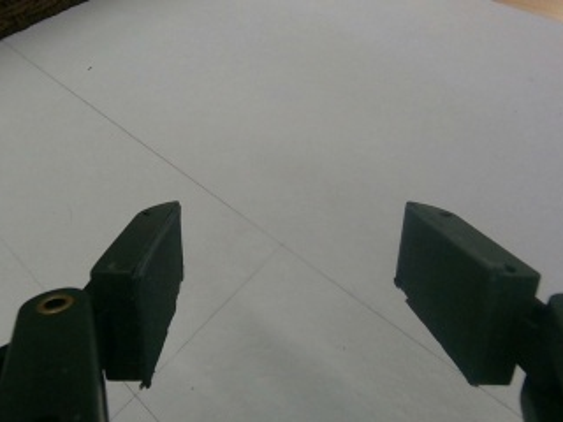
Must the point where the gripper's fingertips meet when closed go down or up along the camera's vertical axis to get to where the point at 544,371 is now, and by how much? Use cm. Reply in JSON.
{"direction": "down", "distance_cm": 2.0}

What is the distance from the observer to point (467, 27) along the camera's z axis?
30.9 cm

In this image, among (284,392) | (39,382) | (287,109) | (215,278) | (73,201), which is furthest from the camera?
(287,109)

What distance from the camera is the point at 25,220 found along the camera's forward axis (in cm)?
19.4

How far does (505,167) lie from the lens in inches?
8.82

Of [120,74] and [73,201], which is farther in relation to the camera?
[120,74]

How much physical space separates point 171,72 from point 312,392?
225 millimetres

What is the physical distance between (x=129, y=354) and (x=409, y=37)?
305 millimetres

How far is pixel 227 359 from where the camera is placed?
158 mm

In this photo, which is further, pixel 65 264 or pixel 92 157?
pixel 92 157

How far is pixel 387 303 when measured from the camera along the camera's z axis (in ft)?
0.574

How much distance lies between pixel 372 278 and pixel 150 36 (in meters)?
0.250

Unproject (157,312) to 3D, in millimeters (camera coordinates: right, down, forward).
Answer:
(-26, 21, 77)

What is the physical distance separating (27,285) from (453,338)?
18.1 cm

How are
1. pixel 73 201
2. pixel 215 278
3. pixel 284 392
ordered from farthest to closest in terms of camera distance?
pixel 73 201 → pixel 215 278 → pixel 284 392

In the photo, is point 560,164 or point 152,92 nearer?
point 560,164

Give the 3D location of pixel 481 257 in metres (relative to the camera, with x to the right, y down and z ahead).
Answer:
(0.037, 0.009, 0.075)

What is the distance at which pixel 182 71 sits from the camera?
270 millimetres

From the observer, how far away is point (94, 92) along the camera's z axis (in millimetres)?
254

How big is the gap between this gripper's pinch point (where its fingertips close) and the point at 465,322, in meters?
0.052

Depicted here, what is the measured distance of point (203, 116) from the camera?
242mm

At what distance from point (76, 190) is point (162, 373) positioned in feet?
0.377

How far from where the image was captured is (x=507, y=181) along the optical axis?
0.218 meters

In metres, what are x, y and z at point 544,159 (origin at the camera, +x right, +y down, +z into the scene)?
(0.151, -0.030, 0.229)

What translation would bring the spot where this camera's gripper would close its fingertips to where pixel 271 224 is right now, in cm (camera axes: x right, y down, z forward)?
(-0.7, 0.0, 8.5)

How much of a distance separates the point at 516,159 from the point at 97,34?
31.0cm

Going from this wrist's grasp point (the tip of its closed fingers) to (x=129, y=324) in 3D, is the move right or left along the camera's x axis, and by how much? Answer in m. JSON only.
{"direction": "left", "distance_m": 0.029}
